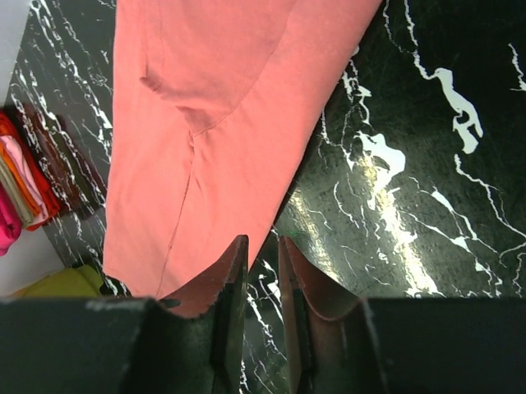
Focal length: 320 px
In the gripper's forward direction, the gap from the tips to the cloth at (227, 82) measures 6.7 in.
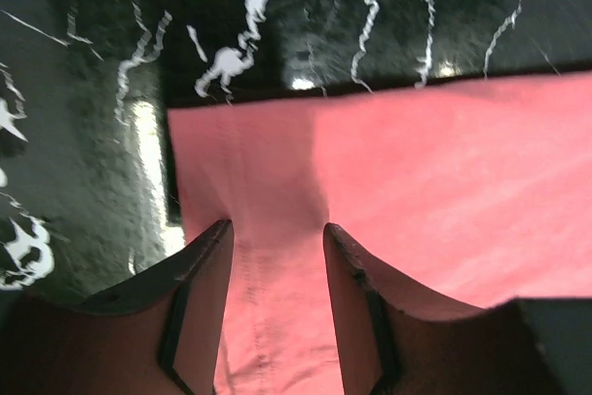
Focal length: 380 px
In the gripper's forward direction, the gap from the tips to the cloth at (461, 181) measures 1.0 in.
